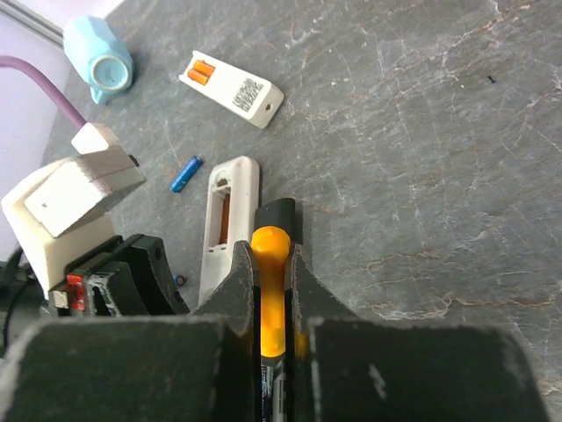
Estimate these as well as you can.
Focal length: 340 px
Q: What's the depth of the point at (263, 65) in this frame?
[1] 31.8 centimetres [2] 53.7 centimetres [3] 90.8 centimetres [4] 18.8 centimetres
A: 1
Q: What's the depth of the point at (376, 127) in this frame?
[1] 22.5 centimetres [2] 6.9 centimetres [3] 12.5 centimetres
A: 1
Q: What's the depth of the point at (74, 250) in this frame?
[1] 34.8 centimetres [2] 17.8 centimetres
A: 2
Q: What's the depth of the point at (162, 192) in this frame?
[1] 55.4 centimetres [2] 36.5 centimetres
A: 2
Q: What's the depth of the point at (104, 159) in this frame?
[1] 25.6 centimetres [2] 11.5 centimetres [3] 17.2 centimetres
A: 3
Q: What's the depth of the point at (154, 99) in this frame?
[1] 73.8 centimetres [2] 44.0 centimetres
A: 2
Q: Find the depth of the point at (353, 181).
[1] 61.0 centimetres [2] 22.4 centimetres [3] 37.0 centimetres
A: 2
